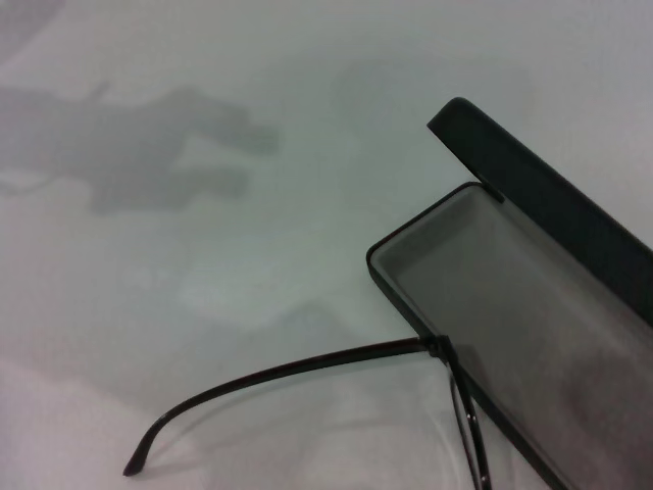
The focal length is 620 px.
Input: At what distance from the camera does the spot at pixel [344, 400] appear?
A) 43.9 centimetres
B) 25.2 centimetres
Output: B
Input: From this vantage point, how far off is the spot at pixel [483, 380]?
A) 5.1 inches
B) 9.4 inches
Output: B
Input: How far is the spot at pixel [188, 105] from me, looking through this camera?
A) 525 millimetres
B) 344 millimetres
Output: B
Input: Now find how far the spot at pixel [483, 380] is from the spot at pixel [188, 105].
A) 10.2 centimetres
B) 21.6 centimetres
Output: B
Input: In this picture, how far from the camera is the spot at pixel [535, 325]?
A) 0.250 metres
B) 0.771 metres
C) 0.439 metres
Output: A
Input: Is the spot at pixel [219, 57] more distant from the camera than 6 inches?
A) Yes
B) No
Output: A
